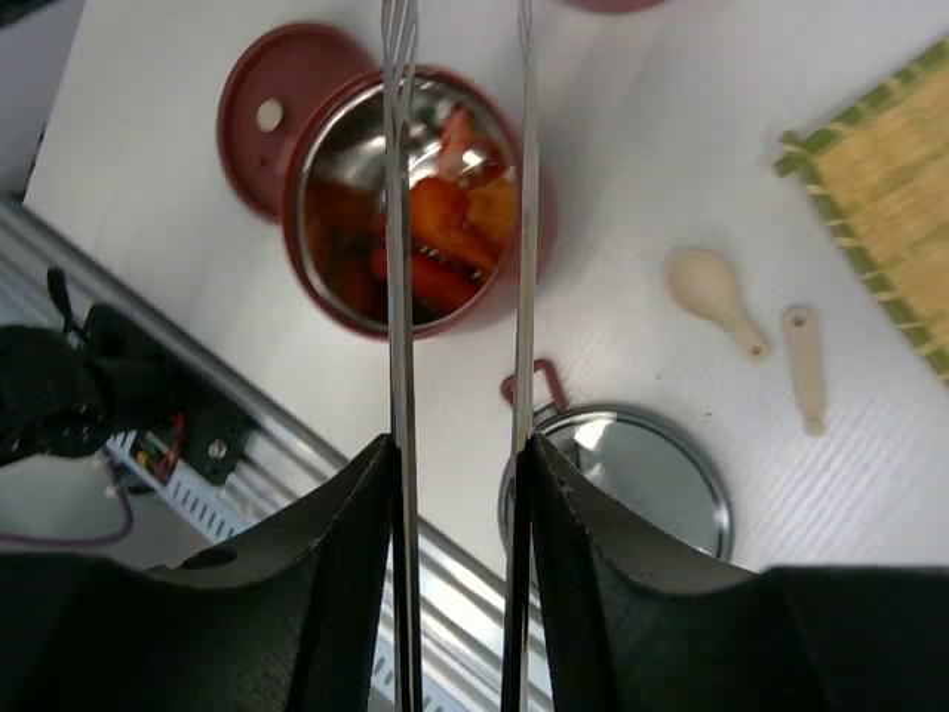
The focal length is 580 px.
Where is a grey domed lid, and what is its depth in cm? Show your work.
Pixel: (623, 482)
Opposite edges: (567, 409), (730, 518)
Span in pixels = sqrt((730 - 567)^2 + (518 - 409)^2) = 196 px
Real span ≈ 11.4 cm
Depth = focal length * real span / span in pixels = 580 * 11.4 / 196 = 33.7 cm
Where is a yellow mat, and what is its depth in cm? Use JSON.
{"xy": [890, 163], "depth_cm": 29.5}
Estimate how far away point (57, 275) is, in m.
0.482
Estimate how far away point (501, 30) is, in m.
0.374
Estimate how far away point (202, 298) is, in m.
0.481
